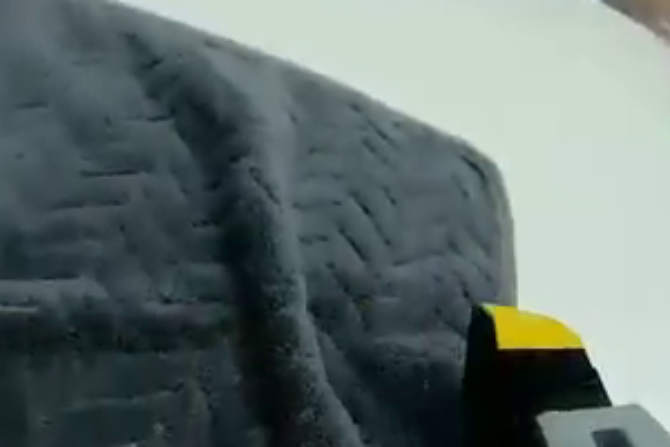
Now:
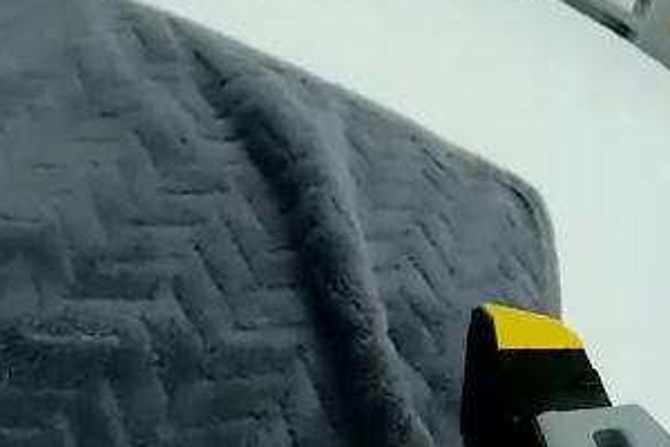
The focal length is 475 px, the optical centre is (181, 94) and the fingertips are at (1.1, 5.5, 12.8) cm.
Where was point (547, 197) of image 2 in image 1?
[500, 164]
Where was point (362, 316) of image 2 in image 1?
[277, 287]
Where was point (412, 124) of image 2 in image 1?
[353, 93]
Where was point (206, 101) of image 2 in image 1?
[136, 83]
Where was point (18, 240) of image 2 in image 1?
out of view
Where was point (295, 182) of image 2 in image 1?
[223, 157]
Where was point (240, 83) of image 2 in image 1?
[170, 63]
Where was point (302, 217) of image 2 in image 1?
[227, 192]
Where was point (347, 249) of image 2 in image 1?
[267, 220]
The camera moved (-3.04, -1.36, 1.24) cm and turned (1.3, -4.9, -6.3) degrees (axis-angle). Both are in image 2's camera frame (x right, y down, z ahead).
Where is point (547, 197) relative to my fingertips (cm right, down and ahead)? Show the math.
In image 1: (500, 164)
Lens distortion: too large to triangulate
Estimated depth ≈ 21.6 cm
Right of the camera ≈ 21.8 cm
Down from the camera ≈ 6.1 cm
From the fingertips = (right, down, depth) - fingertips = (21.8, 6.1, 21.6) - (1.1, 5.5, 12.8) = (20.7, 0.6, 8.8) cm
Between the fingers? no
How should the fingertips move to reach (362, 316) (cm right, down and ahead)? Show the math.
In image 1: (277, 287)
Lens distortion: too large to triangulate
Estimated depth ≈ 13.3 cm
Right of the camera ≈ 5.8 cm
Down from the camera ≈ 7.1 cm
From the fingertips = (right, down, depth) - fingertips = (5.8, 7.1, 13.3) - (1.1, 5.5, 12.8) = (4.7, 1.6, 0.5) cm
Between the fingers? maybe
